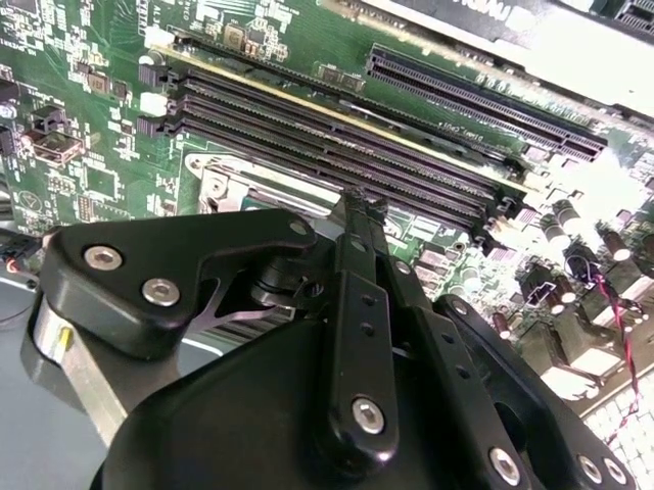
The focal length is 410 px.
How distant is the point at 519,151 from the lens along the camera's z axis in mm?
157

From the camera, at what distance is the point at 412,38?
7.6cm

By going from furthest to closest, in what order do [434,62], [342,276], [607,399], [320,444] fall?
1. [607,399]
2. [434,62]
3. [342,276]
4. [320,444]

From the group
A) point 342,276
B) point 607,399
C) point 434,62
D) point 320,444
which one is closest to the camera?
point 320,444

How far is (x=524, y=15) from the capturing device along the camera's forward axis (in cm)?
7.3

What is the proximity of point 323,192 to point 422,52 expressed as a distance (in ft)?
0.225

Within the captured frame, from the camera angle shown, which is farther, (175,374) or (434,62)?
(434,62)

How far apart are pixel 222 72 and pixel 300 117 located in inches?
1.64

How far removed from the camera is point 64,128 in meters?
0.182

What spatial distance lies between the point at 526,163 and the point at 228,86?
118 mm

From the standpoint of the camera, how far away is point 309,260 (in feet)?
0.362

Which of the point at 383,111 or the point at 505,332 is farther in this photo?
the point at 505,332

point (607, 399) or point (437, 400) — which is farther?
point (607, 399)

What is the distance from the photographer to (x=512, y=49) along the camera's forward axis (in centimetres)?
7.6

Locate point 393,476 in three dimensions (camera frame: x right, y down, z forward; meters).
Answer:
(0.011, 0.036, 0.062)

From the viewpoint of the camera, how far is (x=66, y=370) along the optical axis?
0.074 metres

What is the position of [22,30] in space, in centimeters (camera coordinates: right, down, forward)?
(-11.9, -8.4, 15.8)

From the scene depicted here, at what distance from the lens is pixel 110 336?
0.226 feet

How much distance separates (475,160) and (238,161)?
9.7 centimetres

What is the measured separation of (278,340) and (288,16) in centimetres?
11.7

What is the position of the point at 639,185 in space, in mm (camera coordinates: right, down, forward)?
(124, -23, 158)

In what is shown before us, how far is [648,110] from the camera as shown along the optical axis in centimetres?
7.9
